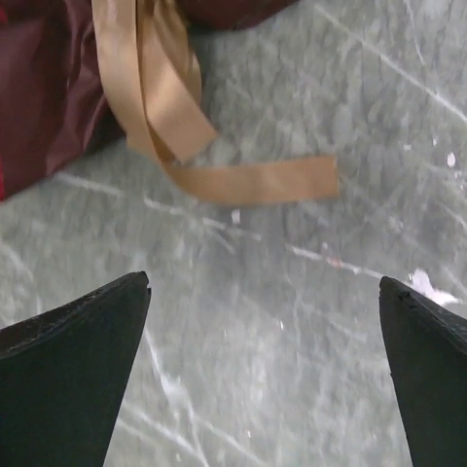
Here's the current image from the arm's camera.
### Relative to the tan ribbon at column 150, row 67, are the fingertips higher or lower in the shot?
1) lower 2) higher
1

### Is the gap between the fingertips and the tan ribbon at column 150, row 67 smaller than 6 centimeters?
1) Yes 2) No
2

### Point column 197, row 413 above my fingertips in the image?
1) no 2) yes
1

